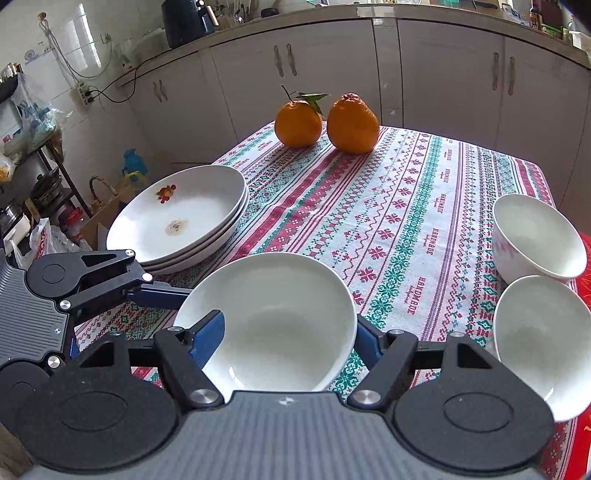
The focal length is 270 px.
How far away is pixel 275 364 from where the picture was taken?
0.151 m

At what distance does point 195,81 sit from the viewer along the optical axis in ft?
3.825

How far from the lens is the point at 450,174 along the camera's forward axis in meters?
0.327

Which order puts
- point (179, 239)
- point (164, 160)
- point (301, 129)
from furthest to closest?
point (164, 160) → point (301, 129) → point (179, 239)

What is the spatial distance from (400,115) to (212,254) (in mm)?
945

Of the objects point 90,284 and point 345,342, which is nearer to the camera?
point 345,342

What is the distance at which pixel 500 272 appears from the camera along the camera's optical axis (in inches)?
7.57

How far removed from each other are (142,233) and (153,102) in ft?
5.056

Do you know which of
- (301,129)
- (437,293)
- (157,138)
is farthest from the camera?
(157,138)

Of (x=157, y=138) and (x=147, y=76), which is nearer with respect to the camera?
(x=147, y=76)

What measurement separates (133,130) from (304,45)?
132.2 centimetres

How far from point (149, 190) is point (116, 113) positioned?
1.622 meters

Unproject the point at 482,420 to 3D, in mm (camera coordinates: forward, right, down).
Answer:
(40, 43, 36)

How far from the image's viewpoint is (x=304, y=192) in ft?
1.140

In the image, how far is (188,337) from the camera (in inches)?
4.14

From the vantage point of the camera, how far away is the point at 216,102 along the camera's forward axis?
1221 millimetres

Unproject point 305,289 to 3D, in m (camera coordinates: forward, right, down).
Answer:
(0.165, 0.012, 0.022)

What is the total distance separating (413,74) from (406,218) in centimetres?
81.5

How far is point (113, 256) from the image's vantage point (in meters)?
0.173

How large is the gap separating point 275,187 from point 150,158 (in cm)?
176.0

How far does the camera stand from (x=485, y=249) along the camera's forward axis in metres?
0.231

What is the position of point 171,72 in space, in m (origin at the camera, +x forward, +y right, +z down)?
(1.168, -0.624, -0.986)

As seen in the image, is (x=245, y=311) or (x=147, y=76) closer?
(x=245, y=311)
